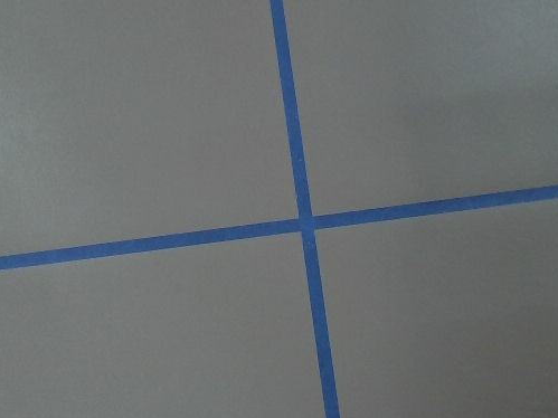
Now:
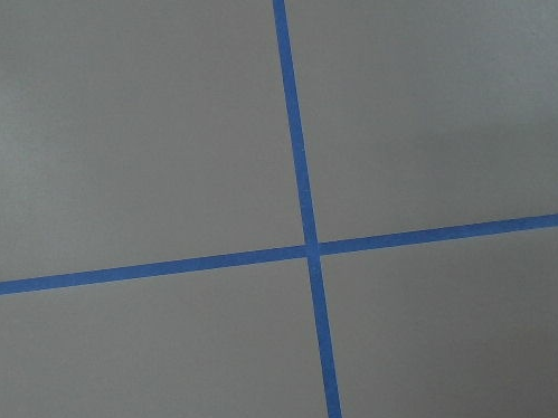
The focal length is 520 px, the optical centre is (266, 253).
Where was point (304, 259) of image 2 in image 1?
[298, 234]
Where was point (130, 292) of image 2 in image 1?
[115, 269]
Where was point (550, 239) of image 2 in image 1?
out of view
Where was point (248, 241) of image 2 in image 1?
[239, 216]
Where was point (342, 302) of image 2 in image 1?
[338, 278]
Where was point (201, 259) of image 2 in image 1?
[190, 235]
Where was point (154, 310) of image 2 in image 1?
[141, 288]
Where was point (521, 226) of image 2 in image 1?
[528, 197]
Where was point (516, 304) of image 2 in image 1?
[521, 280]
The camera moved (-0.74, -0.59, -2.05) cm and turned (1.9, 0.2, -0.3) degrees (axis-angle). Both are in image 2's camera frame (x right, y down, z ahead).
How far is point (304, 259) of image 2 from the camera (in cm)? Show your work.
In image 1: (298, 234)
Lens distortion: small
Corrected for the turn = (298, 234) rotated by (-1.9, -0.2, 0.3) degrees = (296, 251)
Shift in x = 296 - 304 = -8 px, too small to triangulate
Estimated depth ≈ 40.5 cm
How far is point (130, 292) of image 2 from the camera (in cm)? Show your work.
In image 1: (115, 269)
Lens distortion: small
Corrected for the turn = (115, 269) rotated by (-1.9, -0.2, 0.3) degrees = (113, 286)
Shift in x = 113 - 130 = -17 px
Pixels from centre = 113 - 266 = -153 px
Depth = (focal length · move right - pixels from centre · move ahead) / shift = (520 · (-0.74) - (-153) · (-2.05)) / (-17) = (-384.8 - 313.65) / (-17) = -698.45 / (-17) = 41.1 cm
